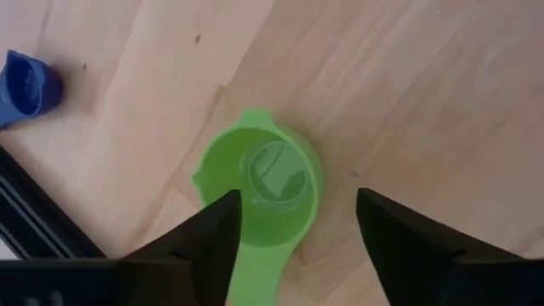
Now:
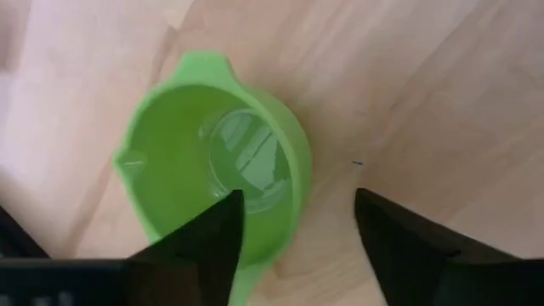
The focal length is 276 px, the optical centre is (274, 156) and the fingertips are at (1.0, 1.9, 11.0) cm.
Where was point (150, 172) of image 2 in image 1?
[212, 184]
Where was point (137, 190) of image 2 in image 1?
[205, 196]
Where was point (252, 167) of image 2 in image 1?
[281, 180]
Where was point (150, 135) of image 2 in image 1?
[213, 160]
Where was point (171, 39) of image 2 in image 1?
[220, 93]
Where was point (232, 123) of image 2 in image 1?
[266, 151]
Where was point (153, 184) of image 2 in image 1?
[214, 192]
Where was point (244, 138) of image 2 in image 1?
[274, 160]
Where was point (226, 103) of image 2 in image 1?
[263, 137]
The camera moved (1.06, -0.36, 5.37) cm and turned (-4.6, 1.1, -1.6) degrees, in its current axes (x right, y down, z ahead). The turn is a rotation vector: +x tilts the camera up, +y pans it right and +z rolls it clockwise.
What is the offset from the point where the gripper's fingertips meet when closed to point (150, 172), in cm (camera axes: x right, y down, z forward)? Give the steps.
Same point in image 1: (212, 184)
Lens distortion: small
Corrected for the turn = (212, 184) rotated by (4.6, -1.1, 1.6) degrees = (206, 160)
Shift in x = 206 − 150 = 56 px
Pixels from centre = 206 − 274 = -68 px
Depth = (focal length × move right − pixels from centre × move ahead) ÷ shift = (276 × 1.06 − (-68) × 5.37) ÷ 56 = (292.56 − (-365.16)) ÷ 56 = 657.72 ÷ 56 = 11.7 cm
Right of the camera = (x − centre x) × depth ÷ focal length = (150 − 274) × 11.7 ÷ 276 = -5.3 cm
Down from the camera = (y − centre y) × depth ÷ focal length = (172 − 156) × 11.7 ÷ 276 = 0.7 cm
From the fingertips = (right, down, depth) − fingertips = (-5.3, 0.7, 11.7) − (1.0, 1.9, 11.0) = (-6.3, -1.2, 0.7) cm
Between the fingers? no
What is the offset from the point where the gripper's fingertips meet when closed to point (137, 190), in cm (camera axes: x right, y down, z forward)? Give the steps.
Same point in image 1: (205, 196)
Lens distortion: small
Corrected for the turn = (205, 196) rotated by (4.6, -1.1, 1.6) degrees = (199, 172)
Shift in x = 199 − 137 = 62 px
Pixels from centre = 199 − 274 = -75 px
Depth = (focal length × move right − pixels from centre × move ahead) ÷ shift = (276 × 1.06 − (-75) × 5.37) ÷ 62 = (292.56 − (-402.75)) ÷ 62 = 695.31 ÷ 62 = 11.2 cm
Right of the camera = (x − centre x) × depth ÷ focal length = (137 − 274) × 11.2 ÷ 276 = -5.6 cm
Down from the camera = (y − centre y) × depth ÷ focal length = (190 − 156) × 11.2 ÷ 276 = 1.4 cm
From the fingertips = (right, down, depth) − fingertips = (-5.6, 1.4, 11.2) − (1.0, 1.9, 11.0) = (-6.6, -0.5, 0.2) cm
Between the fingers? no
